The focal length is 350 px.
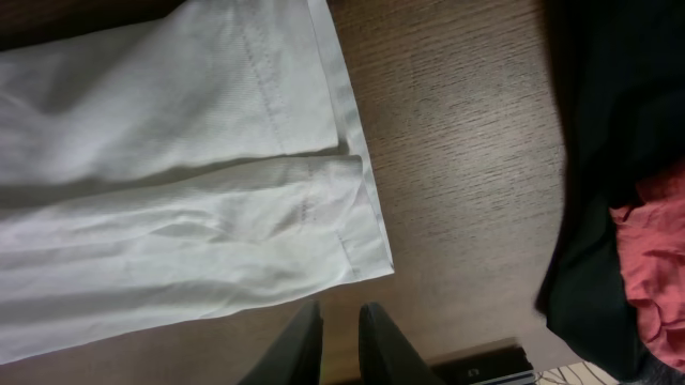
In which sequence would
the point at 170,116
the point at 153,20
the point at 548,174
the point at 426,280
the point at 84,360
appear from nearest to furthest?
the point at 153,20 → the point at 170,116 → the point at 548,174 → the point at 426,280 → the point at 84,360

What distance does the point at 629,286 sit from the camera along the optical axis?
25.8 centimetres

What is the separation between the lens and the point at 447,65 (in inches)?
6.21

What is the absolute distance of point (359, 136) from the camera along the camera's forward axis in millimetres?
175

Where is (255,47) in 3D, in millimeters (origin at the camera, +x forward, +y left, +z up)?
(145, 35, 60)

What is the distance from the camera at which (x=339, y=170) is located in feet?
0.576

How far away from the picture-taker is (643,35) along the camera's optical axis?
140 millimetres

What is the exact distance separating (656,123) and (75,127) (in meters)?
0.271

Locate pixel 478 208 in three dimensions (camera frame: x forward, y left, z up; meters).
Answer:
(0.210, -0.085, -0.010)

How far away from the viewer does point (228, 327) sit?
25.9cm

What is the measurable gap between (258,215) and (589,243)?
8.31 inches

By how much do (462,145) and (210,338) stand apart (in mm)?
229

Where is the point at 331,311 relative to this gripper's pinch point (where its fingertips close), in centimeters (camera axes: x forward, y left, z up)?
(16.2, 0.6, -5.4)

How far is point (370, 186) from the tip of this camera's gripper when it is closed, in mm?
106

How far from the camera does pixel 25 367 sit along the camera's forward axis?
26.5cm

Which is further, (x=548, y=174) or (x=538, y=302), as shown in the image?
(x=538, y=302)

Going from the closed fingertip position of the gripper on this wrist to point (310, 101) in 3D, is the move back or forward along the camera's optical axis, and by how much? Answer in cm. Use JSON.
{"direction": "forward", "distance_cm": 6.6}

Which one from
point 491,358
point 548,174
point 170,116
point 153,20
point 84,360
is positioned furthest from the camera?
point 491,358

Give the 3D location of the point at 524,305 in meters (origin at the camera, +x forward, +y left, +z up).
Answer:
(0.274, -0.148, -0.091)

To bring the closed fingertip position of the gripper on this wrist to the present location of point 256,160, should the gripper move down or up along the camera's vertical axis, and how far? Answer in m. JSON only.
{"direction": "up", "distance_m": 0.050}

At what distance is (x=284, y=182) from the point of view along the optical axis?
18.3cm

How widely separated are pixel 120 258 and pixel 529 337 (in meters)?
0.326

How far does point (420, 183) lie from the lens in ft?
0.641

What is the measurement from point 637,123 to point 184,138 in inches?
8.49

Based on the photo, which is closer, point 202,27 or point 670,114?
point 202,27

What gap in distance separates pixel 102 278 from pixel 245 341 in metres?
0.113
